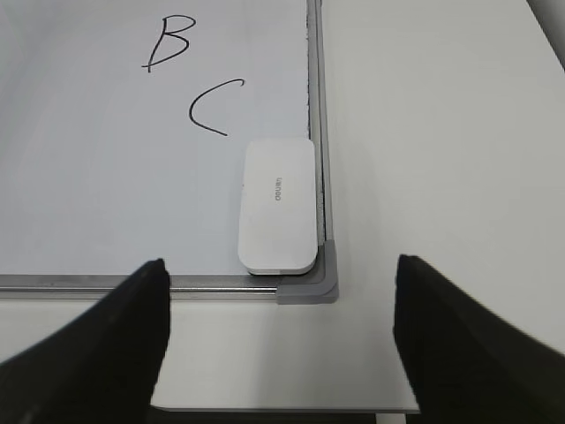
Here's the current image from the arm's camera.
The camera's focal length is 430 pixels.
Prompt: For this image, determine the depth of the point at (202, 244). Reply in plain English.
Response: Roughly 36.1 cm from the viewpoint.

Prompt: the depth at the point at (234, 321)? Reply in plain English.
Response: Approximately 32.9 cm.

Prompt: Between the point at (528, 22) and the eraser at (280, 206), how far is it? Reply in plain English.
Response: Somewhere around 40.0 cm.

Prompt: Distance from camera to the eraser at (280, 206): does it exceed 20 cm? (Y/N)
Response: Y

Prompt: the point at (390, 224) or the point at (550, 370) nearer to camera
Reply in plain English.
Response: The point at (550, 370) is nearer the lens.

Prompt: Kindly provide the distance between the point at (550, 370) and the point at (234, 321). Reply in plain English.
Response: I get 28.2 cm.

